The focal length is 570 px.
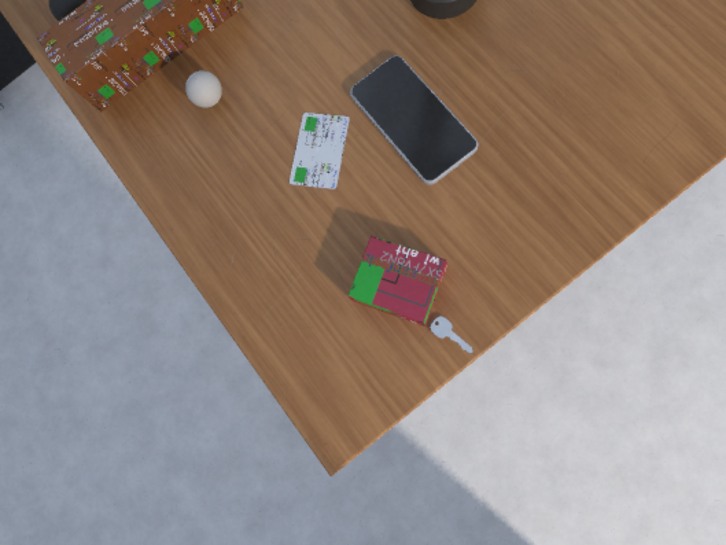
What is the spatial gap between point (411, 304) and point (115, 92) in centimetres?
43.5

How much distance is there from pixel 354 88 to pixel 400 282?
231 mm

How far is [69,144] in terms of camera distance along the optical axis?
1.71 meters

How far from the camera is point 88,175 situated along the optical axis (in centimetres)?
167.3

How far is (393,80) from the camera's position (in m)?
0.64

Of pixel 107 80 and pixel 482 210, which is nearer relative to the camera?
pixel 482 210

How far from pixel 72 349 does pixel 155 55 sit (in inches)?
44.92

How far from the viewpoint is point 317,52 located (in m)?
0.67

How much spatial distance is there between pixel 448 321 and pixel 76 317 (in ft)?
4.38

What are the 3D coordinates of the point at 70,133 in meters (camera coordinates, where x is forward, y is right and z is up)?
(1.713, -0.869, 0.411)

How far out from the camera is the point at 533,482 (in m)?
1.32

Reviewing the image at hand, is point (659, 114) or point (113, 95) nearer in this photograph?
point (659, 114)

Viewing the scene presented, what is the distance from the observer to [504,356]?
1389 millimetres

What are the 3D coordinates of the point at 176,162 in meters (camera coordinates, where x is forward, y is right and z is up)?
(0.664, -0.215, 0.126)

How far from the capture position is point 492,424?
1358 millimetres

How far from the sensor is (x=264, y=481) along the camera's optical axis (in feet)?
4.62

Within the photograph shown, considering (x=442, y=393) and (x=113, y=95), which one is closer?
(x=113, y=95)
